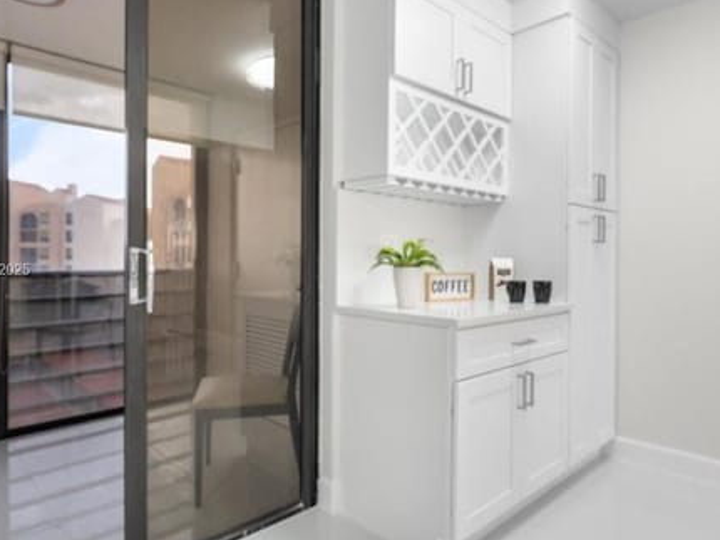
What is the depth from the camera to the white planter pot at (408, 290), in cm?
217.0
